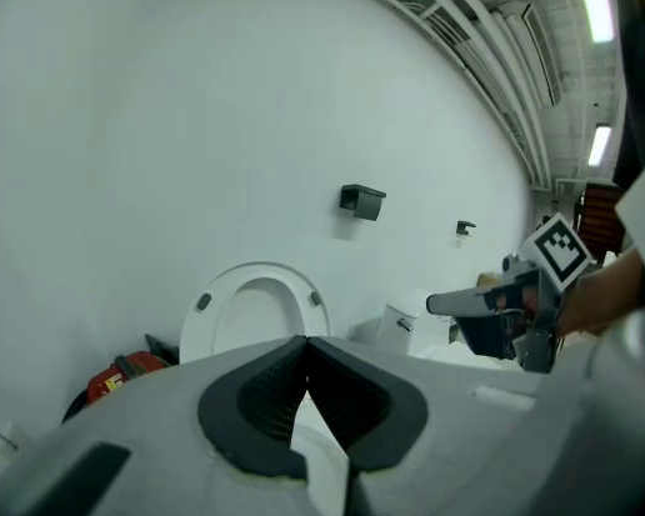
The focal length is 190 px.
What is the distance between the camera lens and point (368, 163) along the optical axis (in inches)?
33.68

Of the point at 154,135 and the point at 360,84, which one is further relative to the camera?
the point at 360,84

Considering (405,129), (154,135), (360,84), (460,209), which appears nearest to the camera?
(154,135)

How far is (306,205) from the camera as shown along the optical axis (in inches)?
30.19

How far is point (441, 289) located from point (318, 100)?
63.97 inches

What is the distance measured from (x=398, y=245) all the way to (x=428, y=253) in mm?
347

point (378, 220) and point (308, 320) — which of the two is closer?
point (308, 320)

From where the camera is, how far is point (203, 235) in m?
0.608

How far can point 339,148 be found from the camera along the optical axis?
0.767 meters

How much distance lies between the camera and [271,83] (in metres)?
0.562

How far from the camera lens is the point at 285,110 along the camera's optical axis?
0.621 metres

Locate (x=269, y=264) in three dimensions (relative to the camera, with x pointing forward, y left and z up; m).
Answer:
(0.436, 0.126, -0.016)

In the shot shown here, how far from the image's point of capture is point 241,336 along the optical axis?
41.5cm

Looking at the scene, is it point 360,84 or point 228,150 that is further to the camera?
point 360,84

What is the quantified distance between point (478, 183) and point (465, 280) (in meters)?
0.976

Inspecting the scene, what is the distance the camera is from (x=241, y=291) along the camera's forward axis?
409mm

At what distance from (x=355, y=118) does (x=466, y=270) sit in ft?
5.844

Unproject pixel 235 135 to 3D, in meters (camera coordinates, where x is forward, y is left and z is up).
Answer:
(0.568, 0.314, 0.450)

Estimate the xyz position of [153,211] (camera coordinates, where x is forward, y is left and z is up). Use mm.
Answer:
(504, 592, 156)

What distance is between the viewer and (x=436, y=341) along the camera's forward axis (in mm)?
876

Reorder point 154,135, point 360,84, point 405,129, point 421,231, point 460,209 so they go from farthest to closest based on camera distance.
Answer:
point 460,209, point 421,231, point 405,129, point 360,84, point 154,135

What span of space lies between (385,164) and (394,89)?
0.489 metres

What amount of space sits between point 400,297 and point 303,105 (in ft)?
3.211
